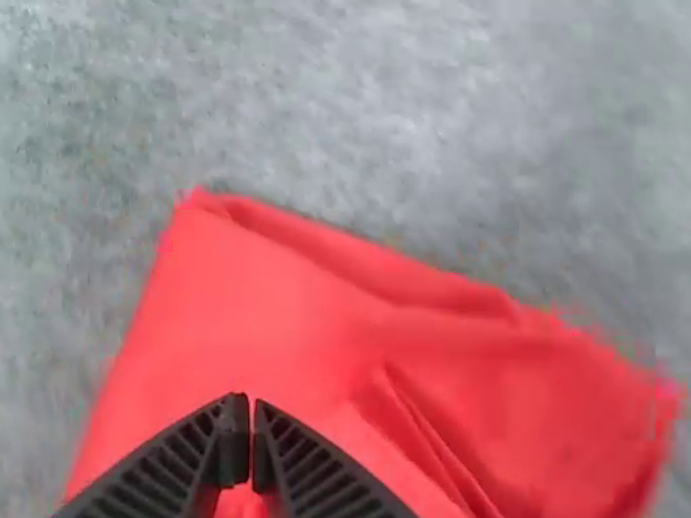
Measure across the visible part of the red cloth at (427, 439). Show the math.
True size ≈ 19.5 cm
Opposite edges: (127, 337), (641, 512)
Apparent size = √((641 - 127)² + (512 - 337)²) = 543 px
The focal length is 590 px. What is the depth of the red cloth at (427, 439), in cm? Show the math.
Depth = focal length × true size / apparent size = 590 × 19.5 / 543 = 21.2 cm
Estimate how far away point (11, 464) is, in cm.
22.1
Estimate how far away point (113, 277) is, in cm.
22.2
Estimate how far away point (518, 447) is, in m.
0.211
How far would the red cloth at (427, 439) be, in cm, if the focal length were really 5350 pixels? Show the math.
Depth = focal length × true size / apparent size = 5350 × 19.5 / 543 = 192.1 cm
